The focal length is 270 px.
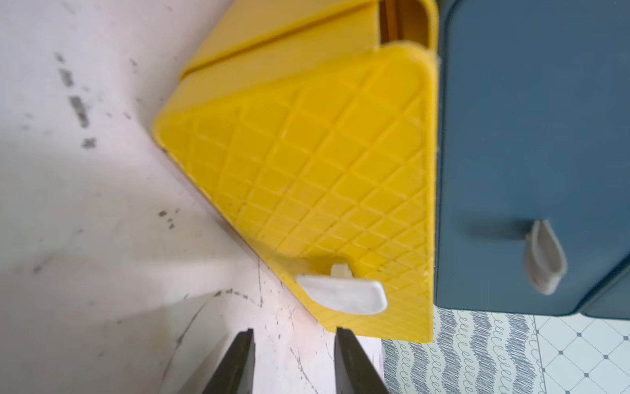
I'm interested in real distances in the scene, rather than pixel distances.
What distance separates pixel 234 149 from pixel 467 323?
610 mm

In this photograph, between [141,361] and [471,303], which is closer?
[141,361]

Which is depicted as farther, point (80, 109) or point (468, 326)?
point (468, 326)

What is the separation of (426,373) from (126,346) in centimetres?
62.6

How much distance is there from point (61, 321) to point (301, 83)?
2.57 inches

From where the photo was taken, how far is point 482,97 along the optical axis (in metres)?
0.071

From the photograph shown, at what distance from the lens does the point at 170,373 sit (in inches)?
2.88

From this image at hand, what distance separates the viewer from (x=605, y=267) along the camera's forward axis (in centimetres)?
13.0

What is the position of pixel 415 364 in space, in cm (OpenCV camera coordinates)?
(19.9, 31.5, 55.7)

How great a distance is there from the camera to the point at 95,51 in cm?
6.0

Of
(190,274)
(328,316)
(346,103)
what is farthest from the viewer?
(328,316)

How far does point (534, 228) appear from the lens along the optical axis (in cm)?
10.8

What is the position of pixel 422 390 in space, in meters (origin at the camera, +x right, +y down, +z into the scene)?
(0.210, 0.357, 0.549)

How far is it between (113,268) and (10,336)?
0.019 m

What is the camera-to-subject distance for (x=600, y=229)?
10.9 centimetres

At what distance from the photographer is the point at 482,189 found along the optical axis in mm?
97

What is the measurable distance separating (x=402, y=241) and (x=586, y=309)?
0.143 m

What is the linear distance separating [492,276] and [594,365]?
0.539 metres

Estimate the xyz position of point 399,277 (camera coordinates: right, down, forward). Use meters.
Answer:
(0.033, 0.030, 0.110)

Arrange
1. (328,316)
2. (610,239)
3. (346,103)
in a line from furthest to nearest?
(328,316)
(610,239)
(346,103)

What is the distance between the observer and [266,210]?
8.7 centimetres

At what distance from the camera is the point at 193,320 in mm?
83

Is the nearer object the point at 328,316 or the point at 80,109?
the point at 80,109
